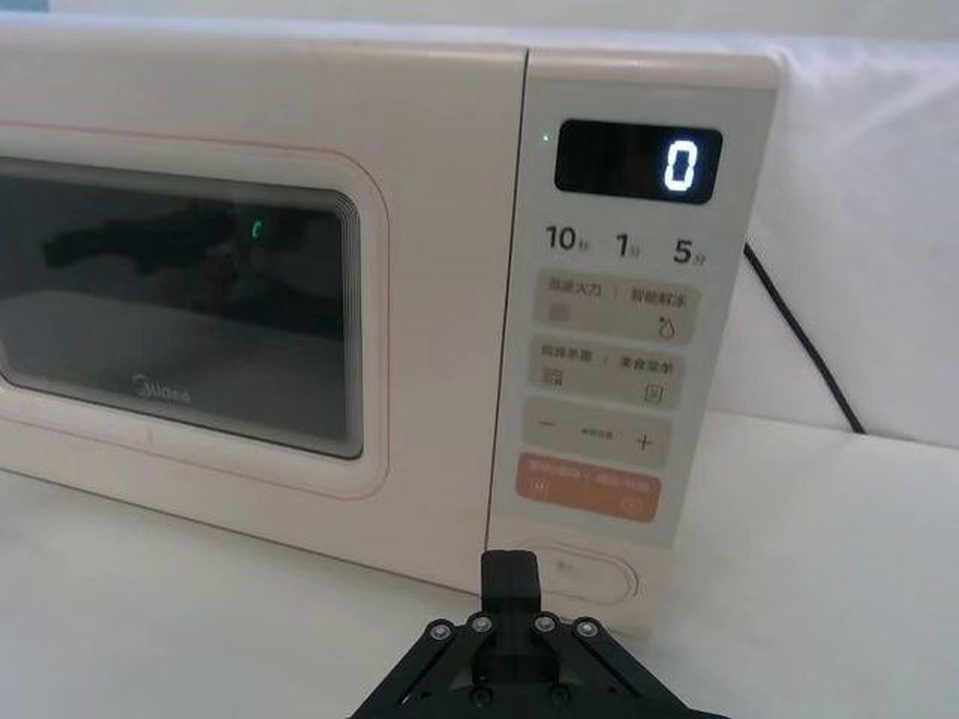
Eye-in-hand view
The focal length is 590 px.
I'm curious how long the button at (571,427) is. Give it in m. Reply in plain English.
I'd say 0.058 metres.

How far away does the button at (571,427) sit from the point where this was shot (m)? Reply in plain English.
Approximately 0.240 metres.

